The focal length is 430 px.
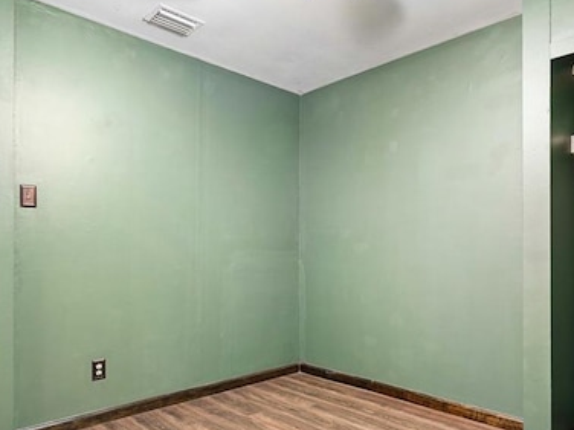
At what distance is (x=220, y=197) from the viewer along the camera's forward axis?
3415mm

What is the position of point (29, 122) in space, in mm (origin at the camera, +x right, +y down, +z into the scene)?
(-1480, -525, 2424)

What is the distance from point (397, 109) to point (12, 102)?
8.43ft

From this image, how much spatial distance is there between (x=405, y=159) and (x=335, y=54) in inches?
36.8

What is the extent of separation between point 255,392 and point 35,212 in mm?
2042

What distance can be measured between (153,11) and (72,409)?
2.47m

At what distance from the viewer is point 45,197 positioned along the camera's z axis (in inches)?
96.3

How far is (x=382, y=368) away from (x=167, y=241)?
1.89m

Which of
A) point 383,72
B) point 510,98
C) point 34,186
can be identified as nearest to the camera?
point 34,186

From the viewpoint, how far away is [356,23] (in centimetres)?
291

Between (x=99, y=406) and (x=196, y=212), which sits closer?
(x=99, y=406)

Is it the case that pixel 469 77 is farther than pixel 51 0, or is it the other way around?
pixel 469 77

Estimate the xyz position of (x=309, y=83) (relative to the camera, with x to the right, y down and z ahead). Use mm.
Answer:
(176, -1134, 3904)

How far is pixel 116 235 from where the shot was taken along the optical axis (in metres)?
2.75

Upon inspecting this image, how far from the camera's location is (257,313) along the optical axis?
3595 millimetres

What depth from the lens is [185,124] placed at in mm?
3216

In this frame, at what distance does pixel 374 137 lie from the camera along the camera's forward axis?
11.6 feet

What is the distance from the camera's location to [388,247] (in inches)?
133

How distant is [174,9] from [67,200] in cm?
131

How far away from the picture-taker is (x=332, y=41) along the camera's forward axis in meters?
3.15

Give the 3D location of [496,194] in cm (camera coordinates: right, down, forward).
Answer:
(131, -12, 286)

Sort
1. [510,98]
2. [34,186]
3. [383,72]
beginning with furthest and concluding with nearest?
[383,72] → [510,98] → [34,186]

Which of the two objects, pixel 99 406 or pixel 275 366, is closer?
pixel 99 406
